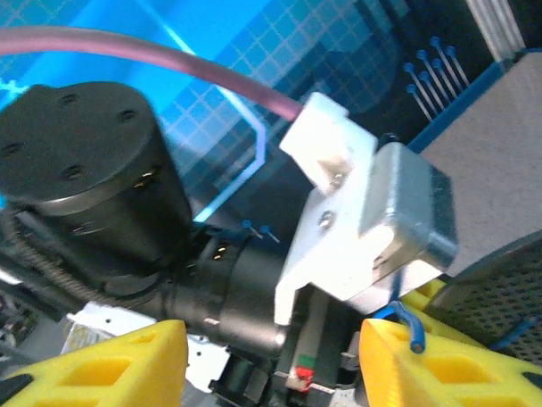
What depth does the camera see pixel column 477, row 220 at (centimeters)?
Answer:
About 51.7 centimeters
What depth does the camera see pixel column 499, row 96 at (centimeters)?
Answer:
About 66.8 centimeters
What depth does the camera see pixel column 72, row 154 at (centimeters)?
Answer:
About 11.7 centimeters
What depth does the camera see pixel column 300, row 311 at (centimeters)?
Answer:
About 14.3 centimeters
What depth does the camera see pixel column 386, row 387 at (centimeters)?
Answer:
About 7.4 centimeters
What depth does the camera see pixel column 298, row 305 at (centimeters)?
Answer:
About 14.5 centimeters
